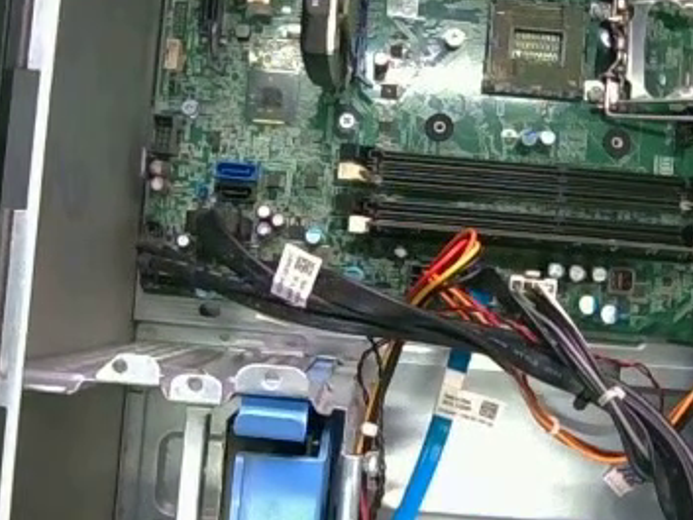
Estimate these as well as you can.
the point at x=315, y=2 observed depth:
260 mm
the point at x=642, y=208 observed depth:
316 mm
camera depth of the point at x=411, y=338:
262 mm
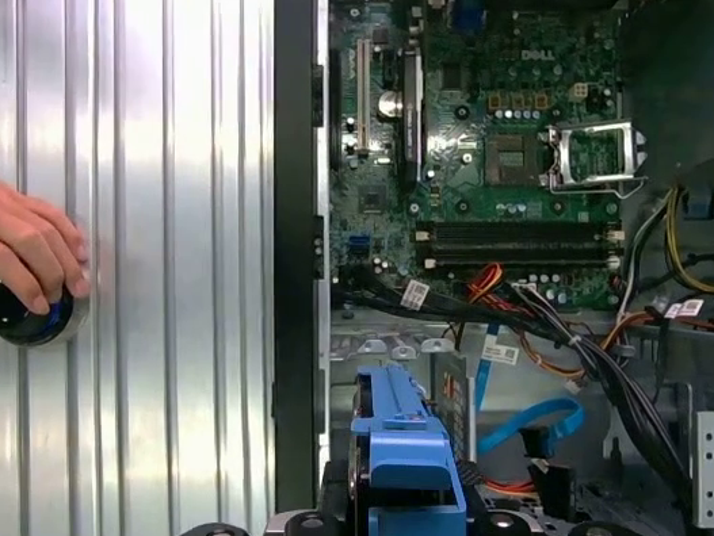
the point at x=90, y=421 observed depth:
431 mm
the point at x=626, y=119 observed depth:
399 mm
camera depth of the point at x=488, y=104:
420 mm
